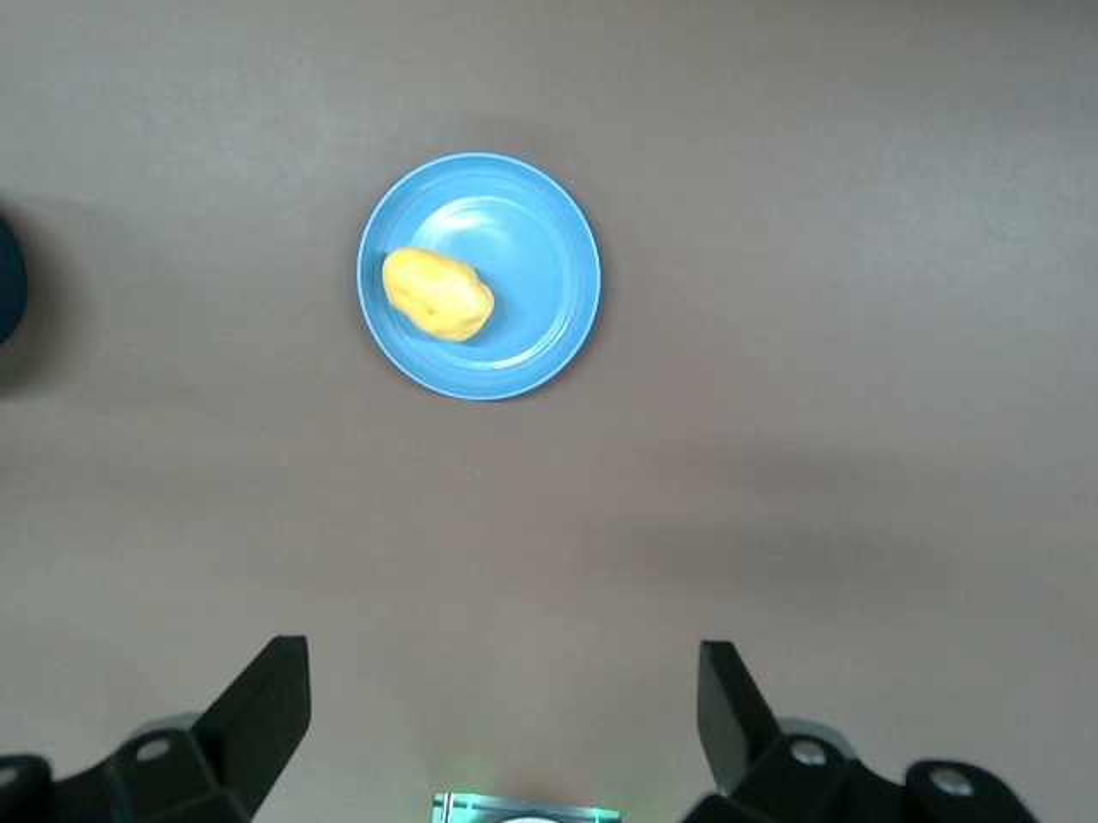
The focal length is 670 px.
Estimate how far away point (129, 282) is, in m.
0.566
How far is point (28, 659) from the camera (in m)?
0.643
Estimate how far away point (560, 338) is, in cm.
56.1
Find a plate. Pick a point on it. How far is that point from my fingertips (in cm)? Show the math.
Where the fingertips would meet: pixel (509, 655), depth: about 16.4 cm
Plate: pixel (493, 213), depth: about 54.5 cm
Ahead = object depth - fingertip depth = 54.5 - 16.4 = 38.1 cm
Right of the fingertips: about -3.9 cm
Down from the fingertips: about -22.5 cm
Straight-line distance = sqrt(ahead^2 + right^2 + down^2) = sqrt(38.1^2 + (-3.9)^2 + (-22.5)^2) = 44.4 cm
